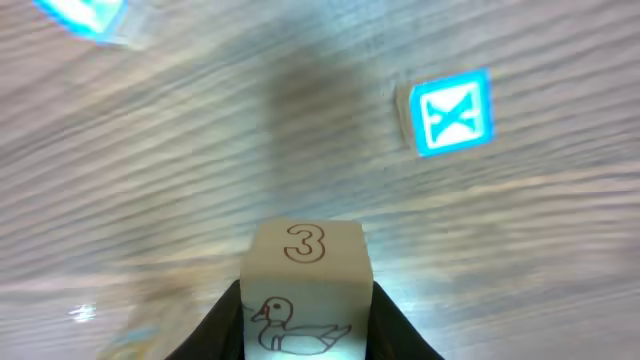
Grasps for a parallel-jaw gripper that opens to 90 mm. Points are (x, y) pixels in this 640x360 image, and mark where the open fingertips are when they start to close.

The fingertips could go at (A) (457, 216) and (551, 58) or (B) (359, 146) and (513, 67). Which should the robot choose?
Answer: B

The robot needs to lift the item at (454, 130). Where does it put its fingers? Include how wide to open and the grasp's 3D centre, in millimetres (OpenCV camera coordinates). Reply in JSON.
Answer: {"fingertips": [[373, 122], [491, 95]], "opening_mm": 55, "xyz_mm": [53, -32, 151]}

